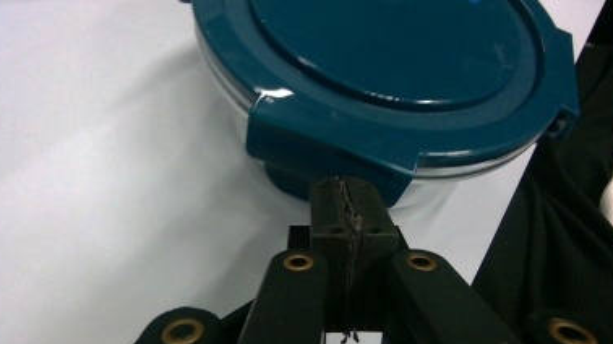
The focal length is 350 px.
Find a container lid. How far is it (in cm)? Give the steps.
Pixel: (401, 73)
Edges: (235, 103), (578, 103)
Size in pixels = 578 - 235 = 343 px
Actual size ~ 12.0 cm
Depth = focal length * actual size / size in pixels = 350 * 12.0 / 343 = 12.2 cm
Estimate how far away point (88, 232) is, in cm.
14.4
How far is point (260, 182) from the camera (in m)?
0.168
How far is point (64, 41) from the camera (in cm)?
19.2
